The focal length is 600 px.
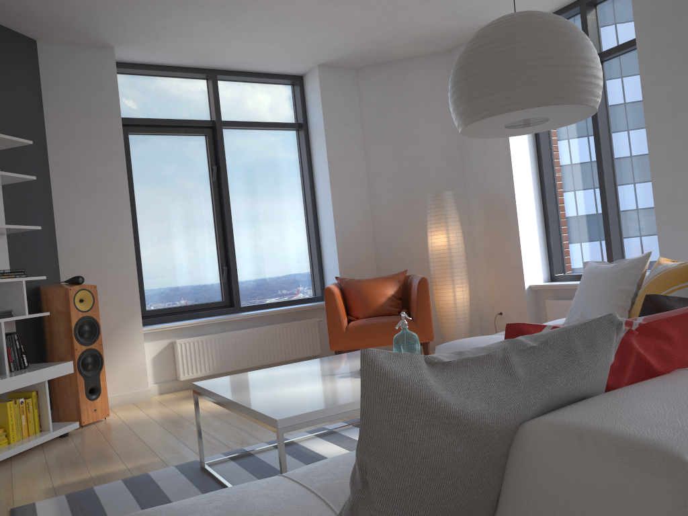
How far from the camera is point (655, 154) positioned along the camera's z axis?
4.25 metres

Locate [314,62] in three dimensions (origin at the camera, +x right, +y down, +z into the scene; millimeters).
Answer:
(-291, -1951, 5935)

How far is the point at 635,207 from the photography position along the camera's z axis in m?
4.92

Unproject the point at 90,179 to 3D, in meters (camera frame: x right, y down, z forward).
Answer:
(-2.08, -0.65, 4.89)

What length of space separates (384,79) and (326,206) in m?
1.45

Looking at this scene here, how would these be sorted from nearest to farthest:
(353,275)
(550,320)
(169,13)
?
(169,13) < (550,320) < (353,275)

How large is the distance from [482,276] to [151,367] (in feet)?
10.5

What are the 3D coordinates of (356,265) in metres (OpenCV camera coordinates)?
(0.13, 0.08, 6.11)

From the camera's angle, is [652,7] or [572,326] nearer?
[572,326]

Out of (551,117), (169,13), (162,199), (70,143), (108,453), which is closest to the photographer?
(551,117)

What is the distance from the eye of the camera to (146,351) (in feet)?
17.0

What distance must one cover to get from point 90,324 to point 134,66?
2498 mm

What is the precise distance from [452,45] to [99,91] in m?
3.31

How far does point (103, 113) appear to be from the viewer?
497 centimetres

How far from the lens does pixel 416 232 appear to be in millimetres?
6118

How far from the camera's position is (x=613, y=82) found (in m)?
4.99

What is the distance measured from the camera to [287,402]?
237cm

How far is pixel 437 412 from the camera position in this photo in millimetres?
811

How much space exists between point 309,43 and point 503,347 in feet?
16.3

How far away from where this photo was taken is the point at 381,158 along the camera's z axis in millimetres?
6199

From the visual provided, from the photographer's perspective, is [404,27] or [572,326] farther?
[404,27]

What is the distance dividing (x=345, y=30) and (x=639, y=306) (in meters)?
3.42

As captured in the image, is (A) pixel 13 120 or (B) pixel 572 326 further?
(A) pixel 13 120
